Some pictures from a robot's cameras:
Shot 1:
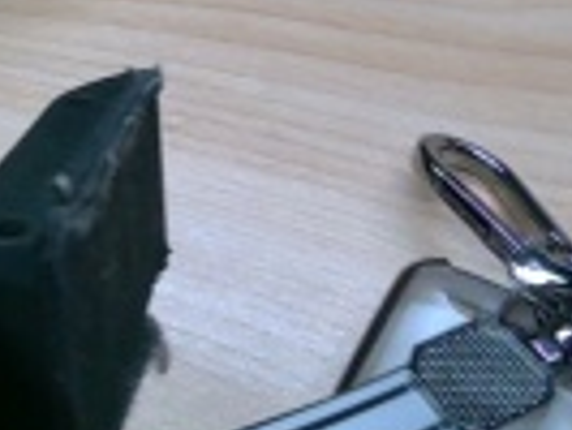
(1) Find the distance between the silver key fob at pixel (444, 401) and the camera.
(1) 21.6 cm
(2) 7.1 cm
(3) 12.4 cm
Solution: (3)
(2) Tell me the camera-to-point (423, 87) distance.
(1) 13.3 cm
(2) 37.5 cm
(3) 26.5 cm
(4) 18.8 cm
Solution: (4)
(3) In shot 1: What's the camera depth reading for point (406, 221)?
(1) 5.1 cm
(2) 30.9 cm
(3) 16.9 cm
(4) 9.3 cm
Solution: (3)
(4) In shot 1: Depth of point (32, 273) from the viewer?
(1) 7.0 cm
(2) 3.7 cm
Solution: (1)
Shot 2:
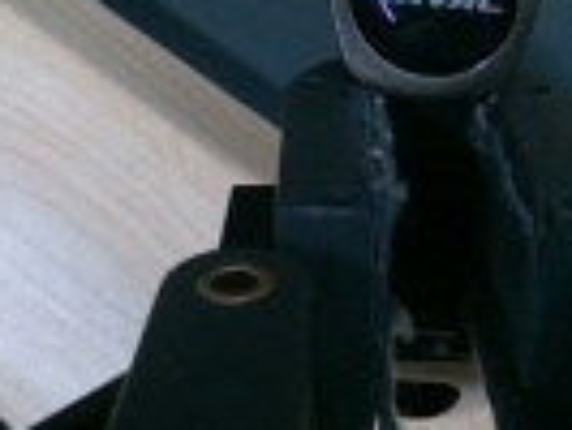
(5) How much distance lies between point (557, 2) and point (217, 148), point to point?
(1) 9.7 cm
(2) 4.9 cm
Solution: (1)
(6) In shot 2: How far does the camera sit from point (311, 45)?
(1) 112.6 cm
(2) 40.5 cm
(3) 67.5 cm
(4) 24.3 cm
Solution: (4)
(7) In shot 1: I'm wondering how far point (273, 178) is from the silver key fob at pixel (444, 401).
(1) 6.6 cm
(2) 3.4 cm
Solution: (1)
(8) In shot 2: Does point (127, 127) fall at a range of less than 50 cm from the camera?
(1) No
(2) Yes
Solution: (2)
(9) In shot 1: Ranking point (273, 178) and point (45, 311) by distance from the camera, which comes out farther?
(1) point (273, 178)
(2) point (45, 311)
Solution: (1)
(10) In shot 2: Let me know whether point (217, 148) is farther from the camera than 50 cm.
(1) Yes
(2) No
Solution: (2)
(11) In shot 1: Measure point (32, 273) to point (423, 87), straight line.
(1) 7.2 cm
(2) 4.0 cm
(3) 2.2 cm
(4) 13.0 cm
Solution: (4)
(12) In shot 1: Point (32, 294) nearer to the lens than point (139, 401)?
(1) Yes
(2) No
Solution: (1)
